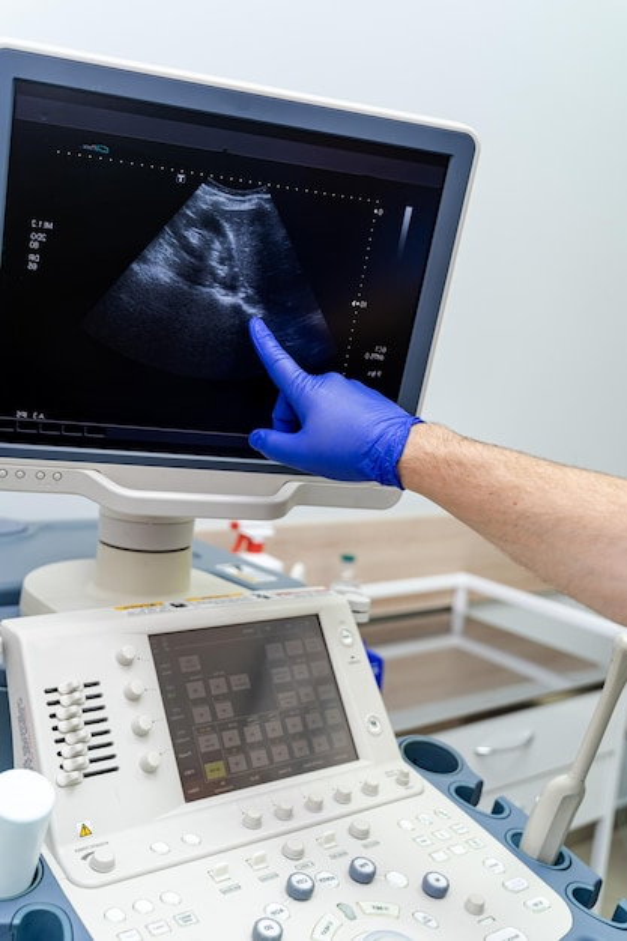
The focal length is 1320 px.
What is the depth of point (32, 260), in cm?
110.7
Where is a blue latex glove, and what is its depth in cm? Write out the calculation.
Position in the image: (328, 421)
Endpoints: (250, 331), (400, 483)
Apparent span = sqrt((400 - 250)**2 + (483 - 331)**2) = 214 px
Real span ~ 19.4 cm
Distance = focal length * real span / apparent span = 1320 * 19.4 / 214 = 119.7 cm
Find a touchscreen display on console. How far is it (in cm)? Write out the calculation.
Position in the image: (250, 704)
Endpoints: (161, 693), (346, 717)
Apparent span = sqrt((346 - 161)**2 + (717 - 693)**2) = 187 px
Real span ~ 16.6 cm
Distance = focal length * real span / apparent span = 1320 * 16.6 / 187 = 117.2 cm
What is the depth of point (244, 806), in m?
1.127
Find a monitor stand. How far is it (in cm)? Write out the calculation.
Position in the image: (124, 568)
Endpoints: (21, 591), (191, 553)
Apparent span = sqrt((191 - 21)**2 + (591 - 553)**2) = 174 px
Real span ~ 16.3 cm
Distance = focal length * real span / apparent span = 1320 * 16.3 / 174 = 123.7 cm
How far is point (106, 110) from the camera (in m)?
1.089
